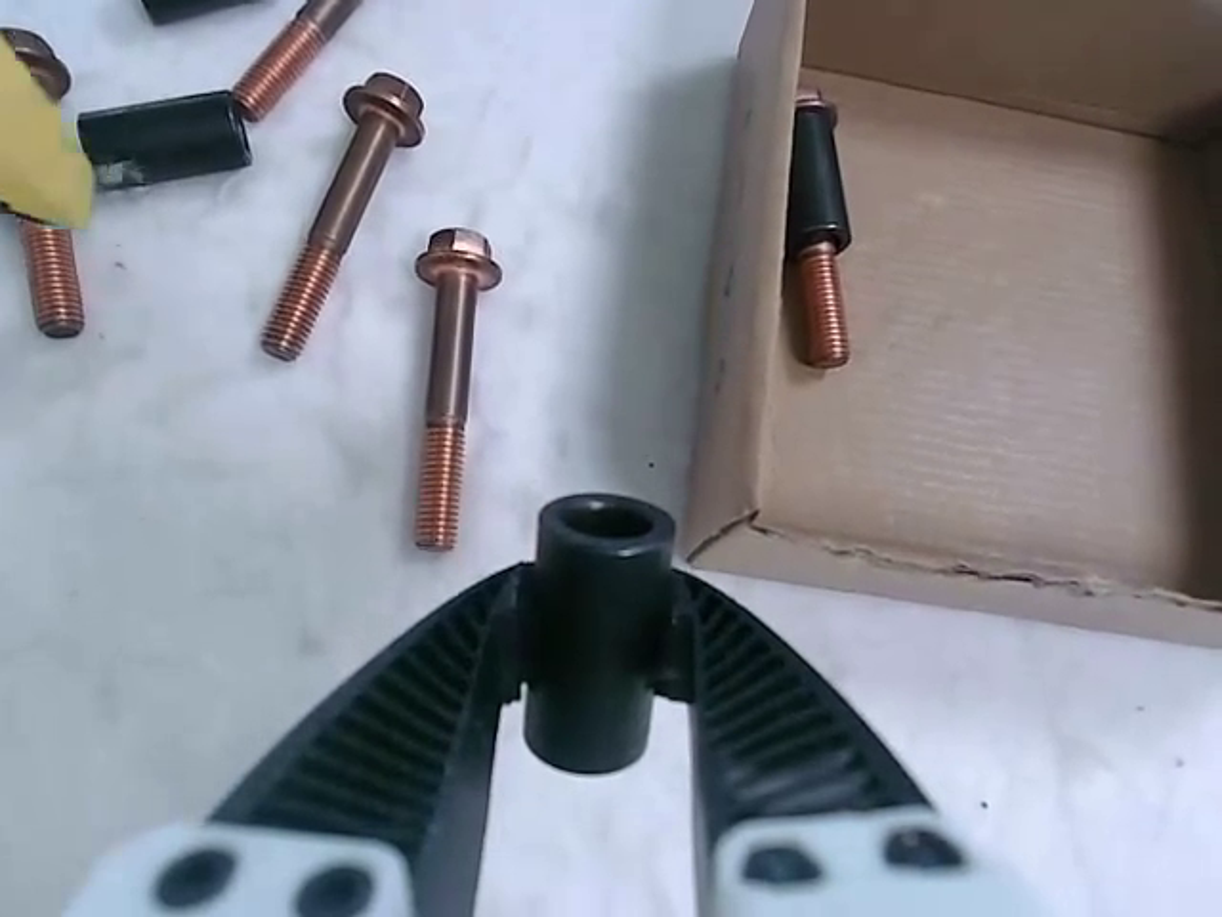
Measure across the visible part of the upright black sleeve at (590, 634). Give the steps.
True size ~ 2.5 cm
Edges: (520, 639), (692, 627)
Apparent size = sqrt((692 - 520)**2 + (639 - 627)**2) = 172 px
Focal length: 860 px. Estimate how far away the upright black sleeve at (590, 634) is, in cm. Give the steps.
Distance from the camera = focal length * true size / apparent size = 860 * 2.5 / 172 = 12.5 cm
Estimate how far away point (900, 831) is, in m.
0.077
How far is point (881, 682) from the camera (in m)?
0.198
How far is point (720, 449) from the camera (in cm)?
18.0
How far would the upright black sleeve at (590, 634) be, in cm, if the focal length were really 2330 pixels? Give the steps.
Distance from the camera = focal length * true size / apparent size = 2330 * 2.5 / 172 = 33.9 cm
